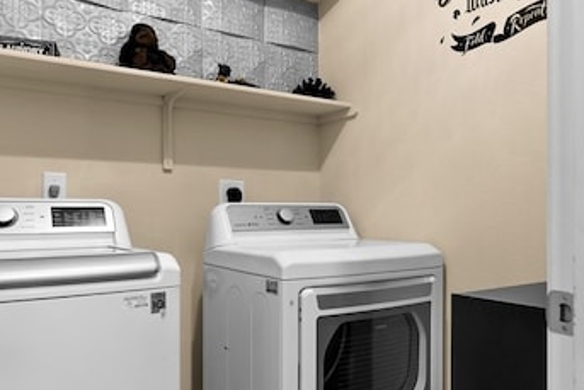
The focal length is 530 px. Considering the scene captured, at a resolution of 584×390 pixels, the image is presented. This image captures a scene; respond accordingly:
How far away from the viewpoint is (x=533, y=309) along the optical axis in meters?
1.02

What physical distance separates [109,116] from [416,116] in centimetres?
129

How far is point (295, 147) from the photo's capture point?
8.95 feet

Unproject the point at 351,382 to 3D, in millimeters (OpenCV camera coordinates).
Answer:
(212, 655, 1805)

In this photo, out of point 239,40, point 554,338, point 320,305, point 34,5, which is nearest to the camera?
point 554,338

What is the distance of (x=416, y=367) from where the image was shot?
6.39ft

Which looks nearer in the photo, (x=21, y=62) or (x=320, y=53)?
(x=21, y=62)

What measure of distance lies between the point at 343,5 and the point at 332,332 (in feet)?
5.55

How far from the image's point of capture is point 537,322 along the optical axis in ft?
3.28

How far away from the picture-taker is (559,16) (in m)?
0.67

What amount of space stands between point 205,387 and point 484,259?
126 centimetres

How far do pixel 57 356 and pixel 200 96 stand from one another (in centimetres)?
133

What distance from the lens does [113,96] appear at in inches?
91.2

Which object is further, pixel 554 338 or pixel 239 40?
pixel 239 40

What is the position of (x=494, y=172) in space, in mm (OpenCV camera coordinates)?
(759, -82, 1896)

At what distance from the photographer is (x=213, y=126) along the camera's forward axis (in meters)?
2.51

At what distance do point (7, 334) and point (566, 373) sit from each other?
46.7 inches

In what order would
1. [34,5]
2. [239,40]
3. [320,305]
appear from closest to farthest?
[320,305] → [34,5] → [239,40]

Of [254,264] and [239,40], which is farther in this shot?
[239,40]

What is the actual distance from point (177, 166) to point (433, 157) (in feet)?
3.69

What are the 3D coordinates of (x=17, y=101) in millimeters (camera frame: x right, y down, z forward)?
(-1026, -351, 2148)

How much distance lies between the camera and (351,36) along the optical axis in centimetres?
261

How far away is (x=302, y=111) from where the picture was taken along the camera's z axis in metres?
2.64
